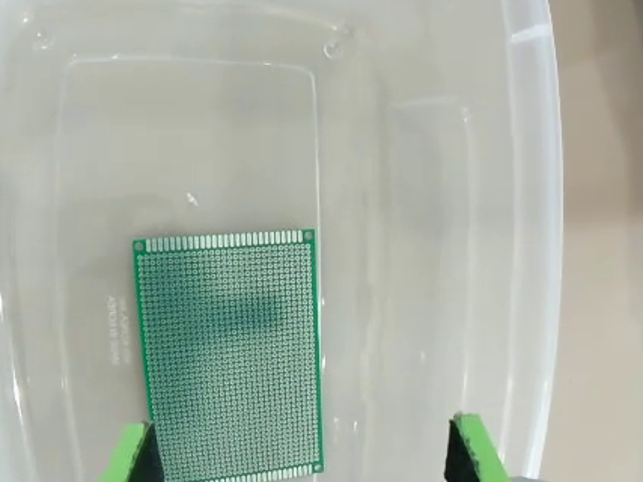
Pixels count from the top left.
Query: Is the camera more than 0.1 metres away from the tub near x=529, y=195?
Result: yes
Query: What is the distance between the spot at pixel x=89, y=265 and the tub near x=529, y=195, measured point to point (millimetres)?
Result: 173 millimetres
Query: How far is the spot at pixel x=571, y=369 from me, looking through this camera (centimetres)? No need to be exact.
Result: 32 centimetres
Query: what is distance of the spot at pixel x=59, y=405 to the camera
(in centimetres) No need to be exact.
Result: 21 centimetres
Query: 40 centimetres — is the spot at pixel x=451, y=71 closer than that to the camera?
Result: yes
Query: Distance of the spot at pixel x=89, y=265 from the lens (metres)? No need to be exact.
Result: 0.21 metres
